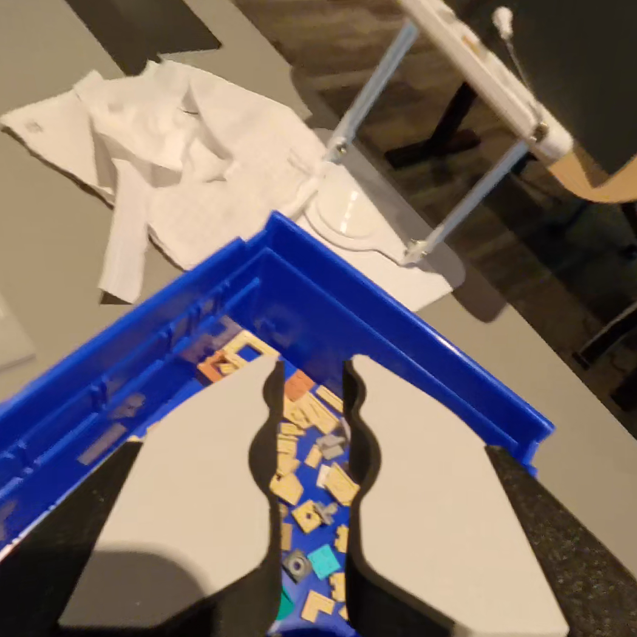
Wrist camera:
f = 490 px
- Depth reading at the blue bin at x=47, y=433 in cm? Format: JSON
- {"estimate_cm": 21.9}
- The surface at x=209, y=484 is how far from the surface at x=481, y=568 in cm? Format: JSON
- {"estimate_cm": 4.6}
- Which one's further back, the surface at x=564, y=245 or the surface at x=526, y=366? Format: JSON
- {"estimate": "surface at x=564, y=245"}
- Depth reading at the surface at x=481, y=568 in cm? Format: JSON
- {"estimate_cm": 6.6}
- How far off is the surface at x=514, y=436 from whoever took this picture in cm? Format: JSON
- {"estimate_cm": 29.2}
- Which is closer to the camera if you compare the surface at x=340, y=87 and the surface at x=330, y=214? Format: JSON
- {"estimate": "surface at x=330, y=214"}
